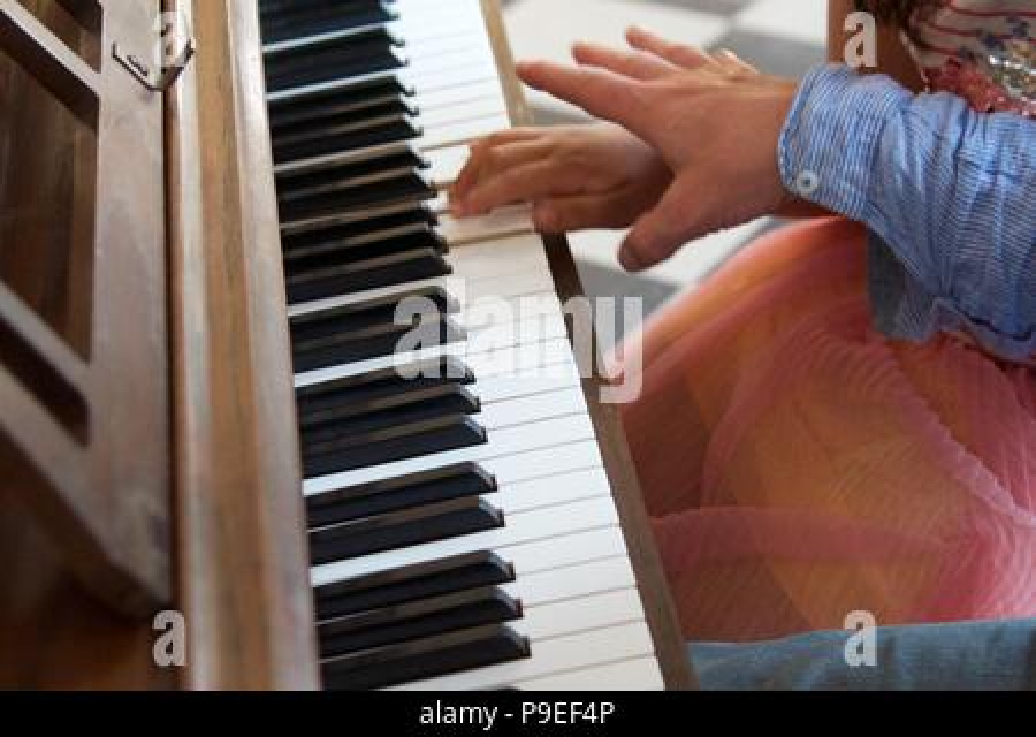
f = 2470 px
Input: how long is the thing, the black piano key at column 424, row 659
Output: 9.3 cm
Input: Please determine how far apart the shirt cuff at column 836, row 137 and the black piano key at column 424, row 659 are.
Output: 35.1 cm
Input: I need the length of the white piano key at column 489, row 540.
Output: 14.8 cm
